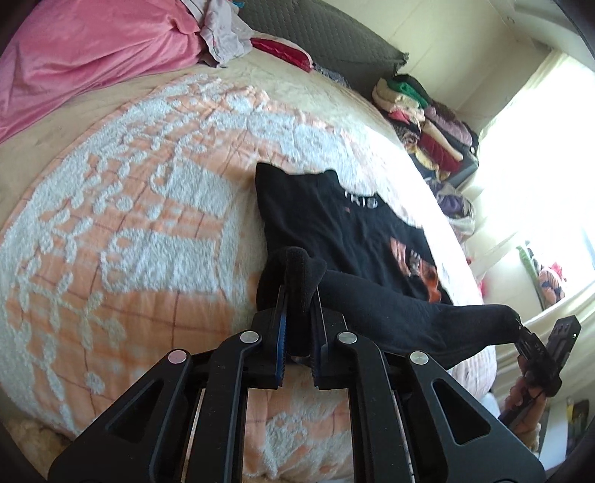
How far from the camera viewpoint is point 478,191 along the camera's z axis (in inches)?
60.19

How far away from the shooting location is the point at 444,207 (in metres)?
1.434

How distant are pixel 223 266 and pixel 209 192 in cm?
9.9

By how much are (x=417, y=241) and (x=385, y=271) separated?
7.25 inches

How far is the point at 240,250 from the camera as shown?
0.780 feet

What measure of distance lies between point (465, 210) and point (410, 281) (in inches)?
61.48

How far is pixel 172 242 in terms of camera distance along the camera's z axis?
20.1 centimetres

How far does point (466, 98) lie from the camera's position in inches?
69.86

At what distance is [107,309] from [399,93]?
199.1 centimetres

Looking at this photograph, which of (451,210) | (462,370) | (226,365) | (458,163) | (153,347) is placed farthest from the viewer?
(458,163)

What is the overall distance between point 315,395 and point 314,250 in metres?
0.150

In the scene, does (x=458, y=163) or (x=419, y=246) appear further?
(x=458, y=163)

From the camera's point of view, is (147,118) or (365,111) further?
(365,111)

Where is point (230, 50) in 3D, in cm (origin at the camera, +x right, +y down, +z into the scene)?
(-24.3, -69.3, 60.4)

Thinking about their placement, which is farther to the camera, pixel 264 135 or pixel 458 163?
pixel 458 163

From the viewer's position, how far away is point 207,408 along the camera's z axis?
0.045 meters

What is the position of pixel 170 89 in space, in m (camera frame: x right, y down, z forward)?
(-0.264, -0.316, 0.352)

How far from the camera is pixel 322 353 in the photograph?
0.072 meters

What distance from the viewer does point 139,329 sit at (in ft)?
0.462

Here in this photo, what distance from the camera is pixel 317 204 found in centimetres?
29.9

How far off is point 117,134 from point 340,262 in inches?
13.77

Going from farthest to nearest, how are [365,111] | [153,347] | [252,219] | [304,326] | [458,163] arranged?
[458,163]
[365,111]
[252,219]
[153,347]
[304,326]

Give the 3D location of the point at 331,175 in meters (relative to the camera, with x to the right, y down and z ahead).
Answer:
(0.057, -0.111, 0.377)
